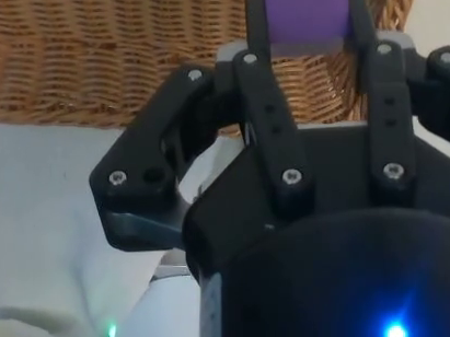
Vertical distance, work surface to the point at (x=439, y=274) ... 31.0 cm.
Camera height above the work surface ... 37.6 cm.
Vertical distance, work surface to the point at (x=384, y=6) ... 6.1 cm.
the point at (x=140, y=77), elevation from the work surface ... 3.1 cm.
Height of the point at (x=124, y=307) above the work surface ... 2.2 cm.
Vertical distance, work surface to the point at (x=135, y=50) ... 1.5 cm.
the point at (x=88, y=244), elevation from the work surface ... 0.0 cm.
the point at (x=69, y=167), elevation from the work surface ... 0.0 cm.
